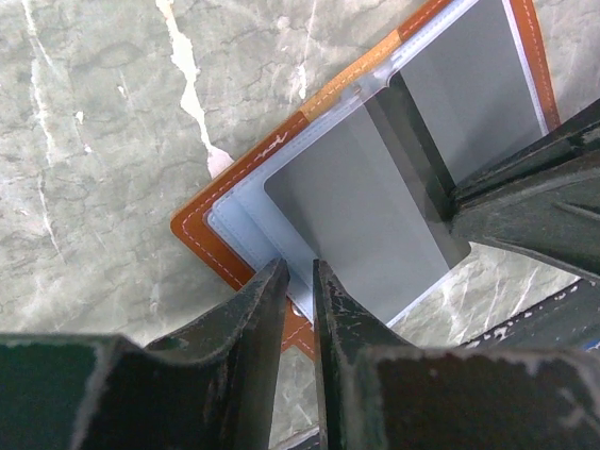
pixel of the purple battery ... not visible
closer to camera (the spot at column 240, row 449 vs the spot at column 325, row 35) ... the spot at column 240, row 449
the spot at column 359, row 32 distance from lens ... 0.140 metres
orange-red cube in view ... no
